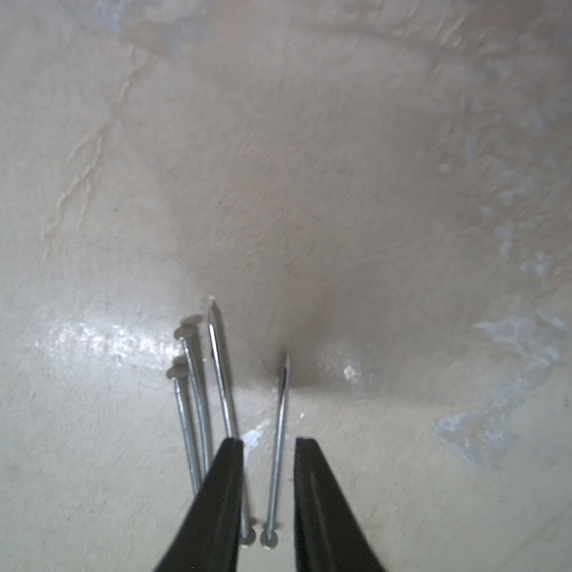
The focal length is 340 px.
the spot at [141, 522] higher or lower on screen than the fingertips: lower
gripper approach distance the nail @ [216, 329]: 2.9 cm
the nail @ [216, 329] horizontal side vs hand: left
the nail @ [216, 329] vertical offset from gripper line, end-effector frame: up: 2.2 cm
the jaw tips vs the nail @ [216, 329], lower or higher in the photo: lower
